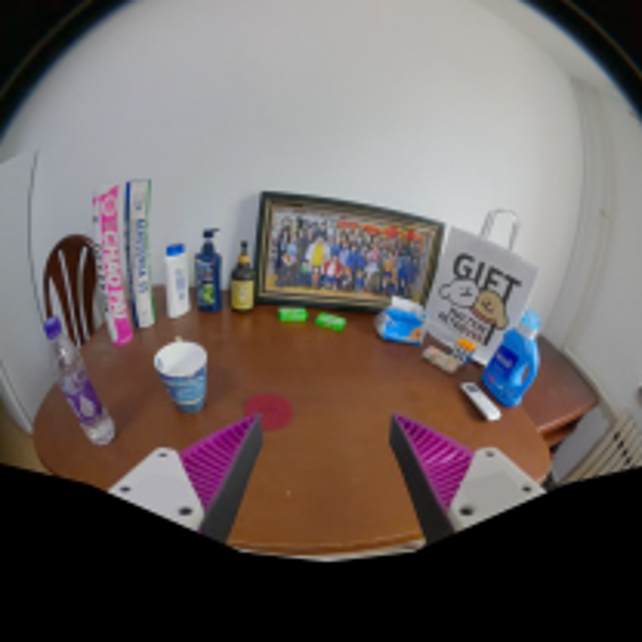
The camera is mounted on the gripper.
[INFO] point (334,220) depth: 78.5 cm
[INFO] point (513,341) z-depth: 54.0 cm
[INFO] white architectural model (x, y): no white architectural model in view
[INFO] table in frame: true
